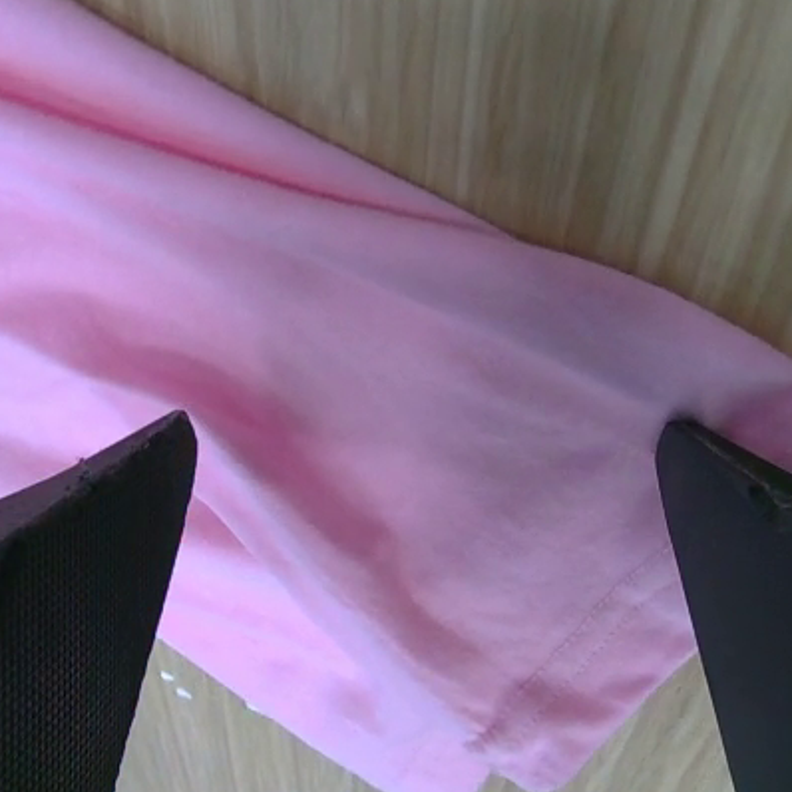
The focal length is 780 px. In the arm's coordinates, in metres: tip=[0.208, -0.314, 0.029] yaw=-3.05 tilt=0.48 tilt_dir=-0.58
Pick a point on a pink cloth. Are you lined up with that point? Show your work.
Pink cloth: pixel (72, 245)
Going straight down, the gripper lands at: (455, 403)
Offset right in the image ≈ -0.091 m
Offset up in the image ≈ 0.019 m
Image right, in the arm's axes = (cos(yaw), sin(yaw)) = (cos(-3.05), sin(-3.05)) = (-0.996, -0.091)
Image up, in the arm's axes = (-sin(yaw), cos(yaw)) = (0.091, -0.996)
Move = offset right × image right + offset up × image up = -0.091 × (-0.996, -0.091) + 0.019 × (0.091, -0.996) = (0.092, -0.011) m
New position = tip + move = (0.208, -0.314) + (0.092, -0.011) = (0.300, -0.325) m
Distance to move = √(0.092² + (-0.011)²) = 0.093 m
Lined up (within 0.02 m)? 0.093 ≥ 0.02, so no
